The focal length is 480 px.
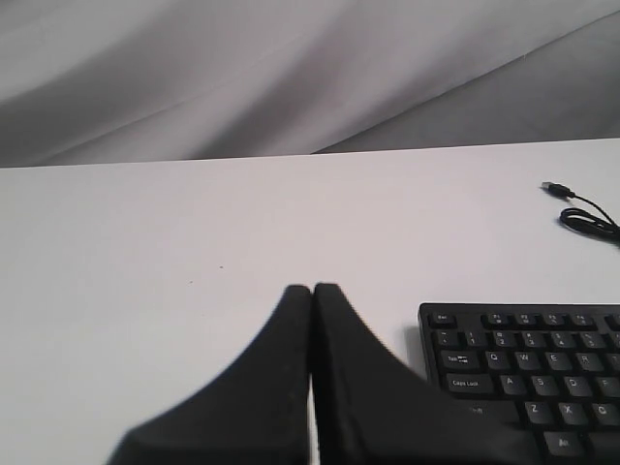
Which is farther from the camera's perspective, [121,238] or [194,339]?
[121,238]

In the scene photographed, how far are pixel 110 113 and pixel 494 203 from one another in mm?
563

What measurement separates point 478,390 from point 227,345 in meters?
0.19

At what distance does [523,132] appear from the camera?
83.0 centimetres

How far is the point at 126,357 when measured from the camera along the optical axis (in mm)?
371

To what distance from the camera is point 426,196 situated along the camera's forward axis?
1.737 feet

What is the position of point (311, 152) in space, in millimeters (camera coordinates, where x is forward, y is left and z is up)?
(827, -6, 102)

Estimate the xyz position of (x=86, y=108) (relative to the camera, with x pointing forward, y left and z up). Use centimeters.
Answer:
(71.9, 33.1, 15.2)

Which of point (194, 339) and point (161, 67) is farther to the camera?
point (161, 67)

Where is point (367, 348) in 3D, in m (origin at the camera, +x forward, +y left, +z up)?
(0.088, -0.011, -0.025)

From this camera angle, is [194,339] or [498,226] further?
[498,226]

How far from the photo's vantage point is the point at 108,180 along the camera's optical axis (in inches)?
23.44

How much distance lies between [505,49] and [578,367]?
568 millimetres

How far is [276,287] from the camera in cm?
42.8

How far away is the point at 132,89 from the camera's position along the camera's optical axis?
27.90 inches

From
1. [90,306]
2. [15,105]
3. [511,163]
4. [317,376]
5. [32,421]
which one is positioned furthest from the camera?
[15,105]

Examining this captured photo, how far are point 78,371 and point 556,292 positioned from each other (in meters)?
0.39

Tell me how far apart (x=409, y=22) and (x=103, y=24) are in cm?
42.4

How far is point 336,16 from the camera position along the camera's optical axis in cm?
68.1

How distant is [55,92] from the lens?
27.19 inches

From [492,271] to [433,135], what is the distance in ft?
1.47

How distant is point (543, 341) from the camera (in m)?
0.33

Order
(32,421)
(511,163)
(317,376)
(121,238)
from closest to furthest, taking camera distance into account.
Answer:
(317,376) < (32,421) < (121,238) < (511,163)
